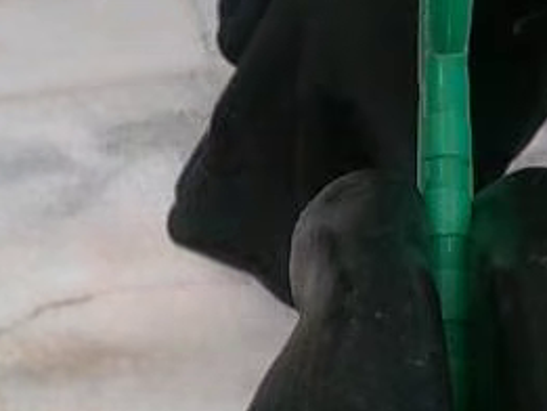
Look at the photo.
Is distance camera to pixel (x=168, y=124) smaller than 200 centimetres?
Yes.
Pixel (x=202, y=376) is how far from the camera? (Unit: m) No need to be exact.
0.78
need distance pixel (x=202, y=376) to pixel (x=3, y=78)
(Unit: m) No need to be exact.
0.36
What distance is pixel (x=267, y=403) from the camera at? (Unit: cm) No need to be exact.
7
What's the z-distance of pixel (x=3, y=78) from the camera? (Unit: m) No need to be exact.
0.86
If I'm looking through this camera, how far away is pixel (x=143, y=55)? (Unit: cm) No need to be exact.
87
